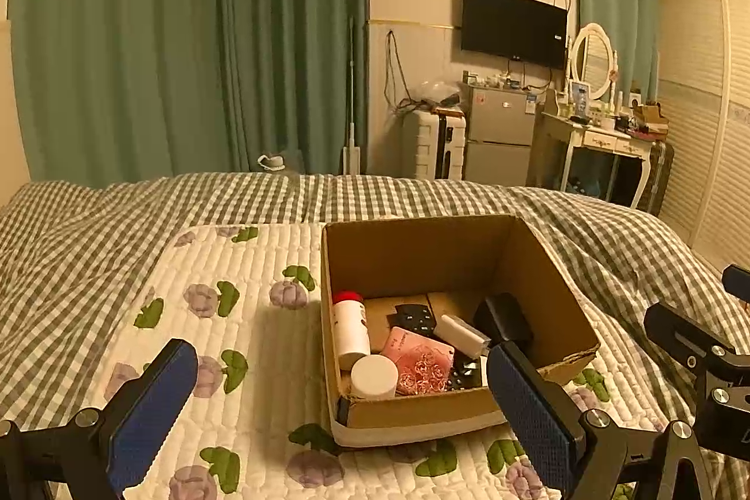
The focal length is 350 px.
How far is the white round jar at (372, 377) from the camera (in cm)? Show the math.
Real size ≈ 3.2 cm
Endpoints: (350, 377), (398, 377)
Size in the image = 398 − 350 = 48 px
Distance = focal length × real size ÷ size in the image = 350 × 3.2 ÷ 48 = 23.3 cm
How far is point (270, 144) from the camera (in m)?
2.23
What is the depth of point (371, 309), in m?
0.39
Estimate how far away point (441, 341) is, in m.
0.34
